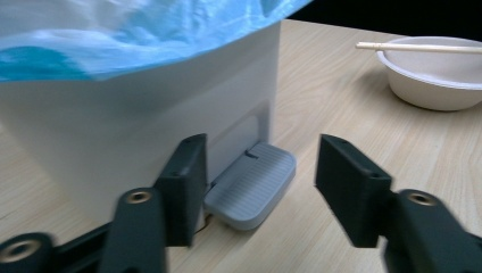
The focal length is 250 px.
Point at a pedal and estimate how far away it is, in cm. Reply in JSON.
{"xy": [254, 184], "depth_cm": 16.5}
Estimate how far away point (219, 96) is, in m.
0.13
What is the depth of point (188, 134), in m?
0.12
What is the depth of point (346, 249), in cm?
15.6
